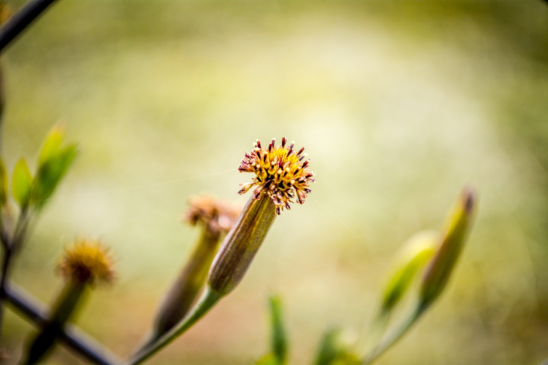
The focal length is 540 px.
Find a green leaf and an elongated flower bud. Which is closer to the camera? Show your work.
Green leaf: at (278, 330), depth ≈ 10.4 cm
Elongated flower bud: at (260, 208), depth ≈ 8.3 cm
Compare the depths: 8.3 < 10.4
Answer: elongated flower bud
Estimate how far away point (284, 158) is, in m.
0.089
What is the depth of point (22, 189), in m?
0.100
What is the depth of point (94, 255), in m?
0.118
